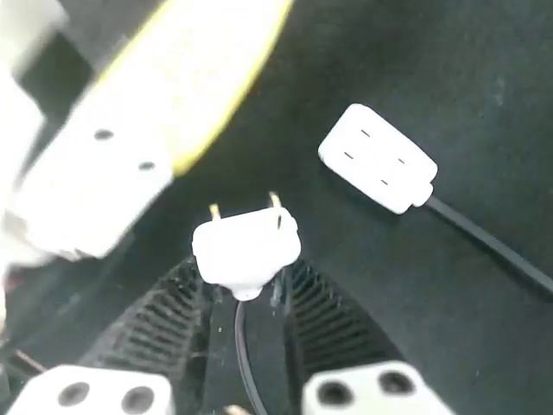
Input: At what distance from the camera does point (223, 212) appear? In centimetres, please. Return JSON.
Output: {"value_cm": 20}
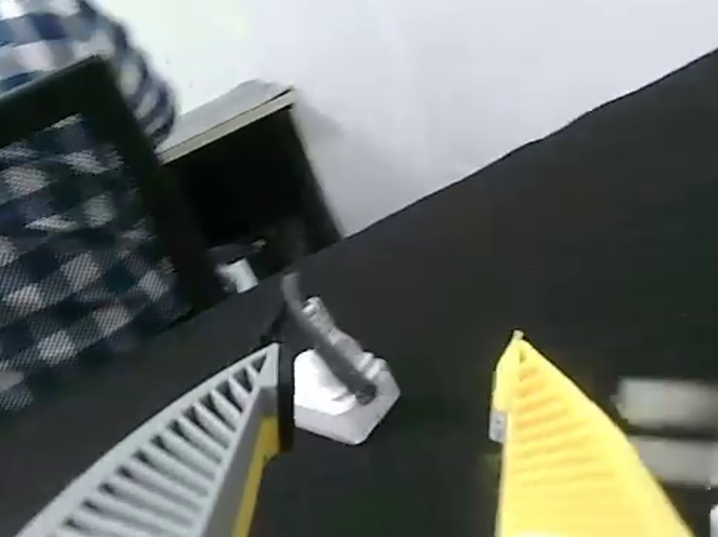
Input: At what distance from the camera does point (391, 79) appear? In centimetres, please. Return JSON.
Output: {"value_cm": 149}
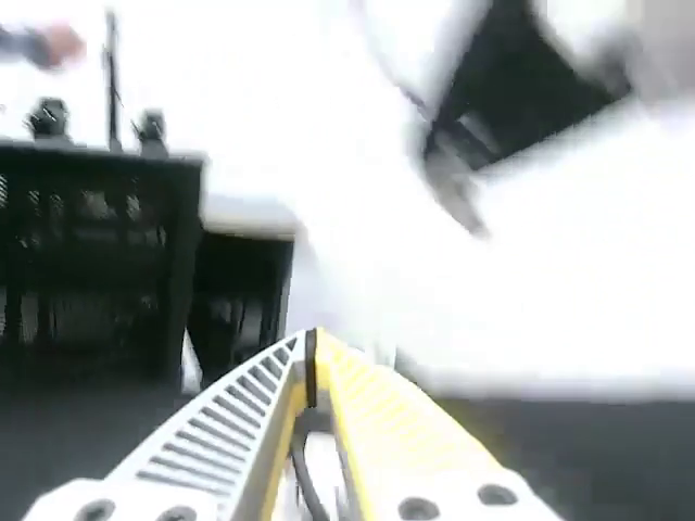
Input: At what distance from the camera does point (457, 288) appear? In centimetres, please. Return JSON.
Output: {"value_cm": 135}
